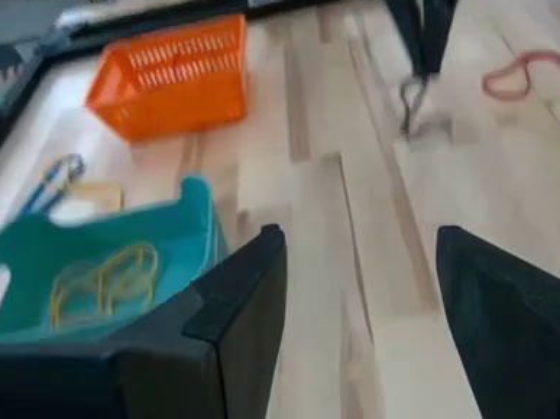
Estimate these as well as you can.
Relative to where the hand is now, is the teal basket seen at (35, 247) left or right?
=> left
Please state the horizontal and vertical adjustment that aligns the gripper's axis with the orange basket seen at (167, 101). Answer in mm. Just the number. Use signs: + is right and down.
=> [-153, 38]
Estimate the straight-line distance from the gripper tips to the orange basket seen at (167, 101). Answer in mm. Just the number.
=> 362
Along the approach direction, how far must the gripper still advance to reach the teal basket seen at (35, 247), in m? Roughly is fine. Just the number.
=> 0.19
